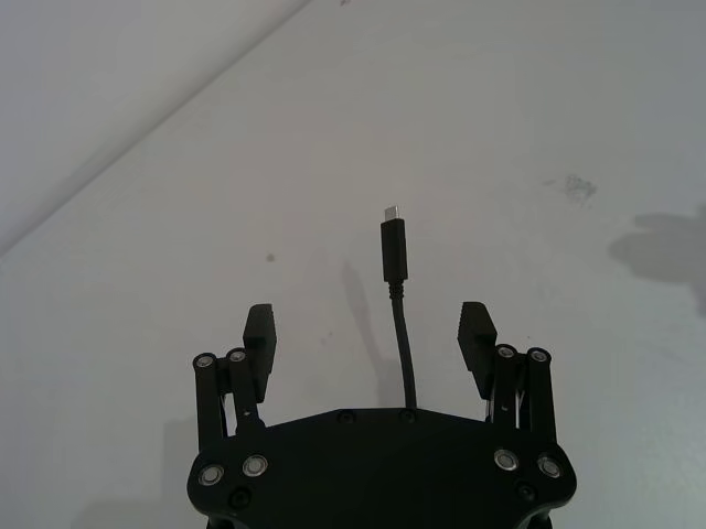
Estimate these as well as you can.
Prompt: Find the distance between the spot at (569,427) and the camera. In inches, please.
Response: 8.4

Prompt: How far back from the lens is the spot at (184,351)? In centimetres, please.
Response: 28.8

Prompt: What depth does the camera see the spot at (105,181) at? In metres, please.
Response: 0.372

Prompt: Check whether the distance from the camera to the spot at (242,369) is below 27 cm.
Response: yes

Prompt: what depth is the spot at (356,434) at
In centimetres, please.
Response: 10.7

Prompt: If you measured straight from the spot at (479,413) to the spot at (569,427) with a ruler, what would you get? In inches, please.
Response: 1.7

